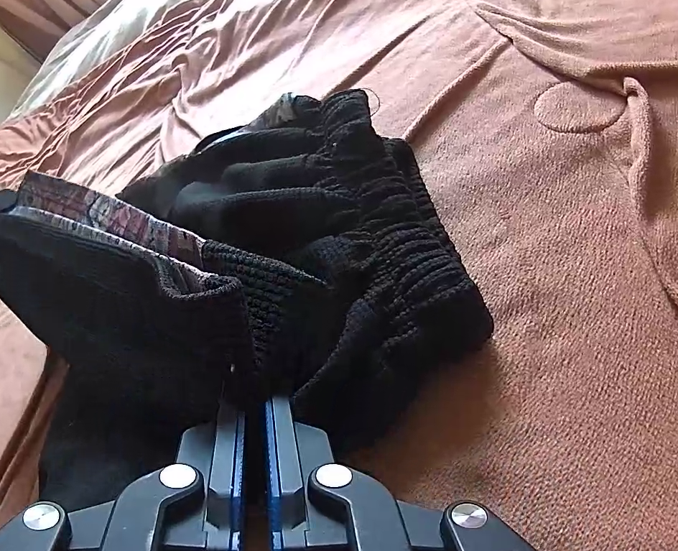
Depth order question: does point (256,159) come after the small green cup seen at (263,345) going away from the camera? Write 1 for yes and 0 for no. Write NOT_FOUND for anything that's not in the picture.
NOT_FOUND

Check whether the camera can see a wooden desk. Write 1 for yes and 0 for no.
0

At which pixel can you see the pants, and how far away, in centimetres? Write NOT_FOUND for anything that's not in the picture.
(317,251), 20 cm

